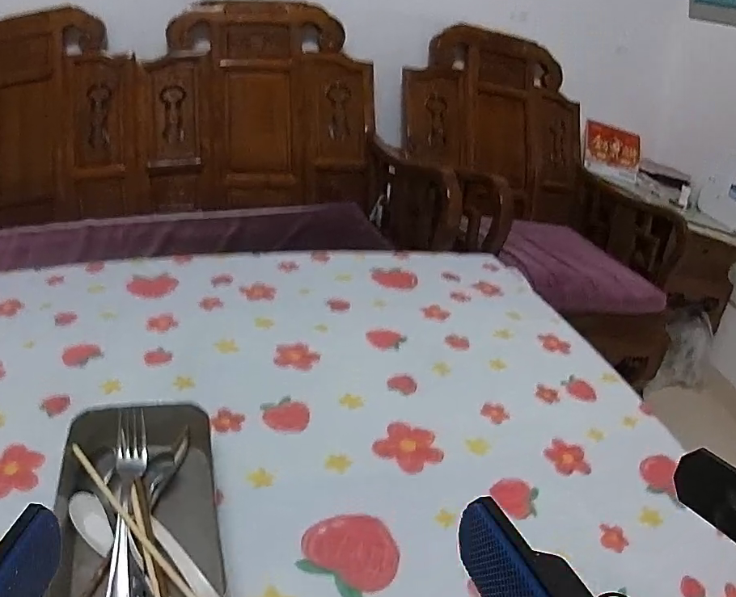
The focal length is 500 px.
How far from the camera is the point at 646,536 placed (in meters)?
0.400

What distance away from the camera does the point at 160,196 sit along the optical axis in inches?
52.45

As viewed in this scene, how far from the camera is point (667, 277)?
131.9 cm

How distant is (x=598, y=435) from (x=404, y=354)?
26.3 cm

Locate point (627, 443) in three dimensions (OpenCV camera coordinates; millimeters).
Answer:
(321, 157, 525)

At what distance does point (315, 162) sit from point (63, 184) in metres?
0.753

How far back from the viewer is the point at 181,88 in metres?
1.286

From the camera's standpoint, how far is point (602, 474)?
471 millimetres

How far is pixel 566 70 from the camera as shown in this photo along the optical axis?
1619mm

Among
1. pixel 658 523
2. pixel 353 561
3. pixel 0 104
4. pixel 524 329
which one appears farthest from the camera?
pixel 0 104

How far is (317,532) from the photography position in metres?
0.365

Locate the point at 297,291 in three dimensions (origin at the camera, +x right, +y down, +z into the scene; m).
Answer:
(-0.104, -0.011, 0.735)

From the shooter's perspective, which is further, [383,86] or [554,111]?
[554,111]

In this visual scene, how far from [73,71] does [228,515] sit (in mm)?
1384

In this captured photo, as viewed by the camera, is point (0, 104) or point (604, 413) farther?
point (0, 104)

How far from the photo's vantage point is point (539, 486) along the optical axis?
0.447 meters

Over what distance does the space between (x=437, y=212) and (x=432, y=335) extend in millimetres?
451

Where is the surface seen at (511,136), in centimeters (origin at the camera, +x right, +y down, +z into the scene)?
(51.4, -56.5, 162.1)

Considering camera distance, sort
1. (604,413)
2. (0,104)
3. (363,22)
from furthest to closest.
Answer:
1. (363,22)
2. (0,104)
3. (604,413)

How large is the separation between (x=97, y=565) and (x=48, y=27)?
1484mm

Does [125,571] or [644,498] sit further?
[644,498]

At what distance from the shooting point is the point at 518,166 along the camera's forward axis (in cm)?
165.5

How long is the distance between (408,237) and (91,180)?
90.7cm
